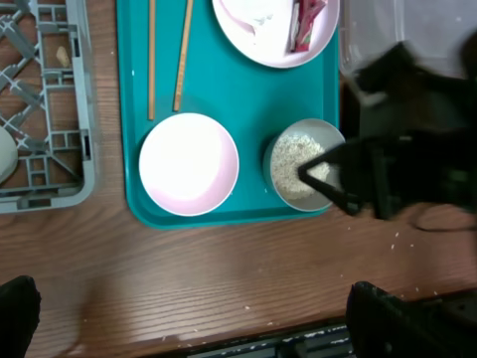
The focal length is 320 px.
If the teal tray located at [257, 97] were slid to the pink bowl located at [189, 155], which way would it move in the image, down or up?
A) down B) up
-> A) down
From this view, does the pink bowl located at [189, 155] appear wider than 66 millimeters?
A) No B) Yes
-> B) Yes
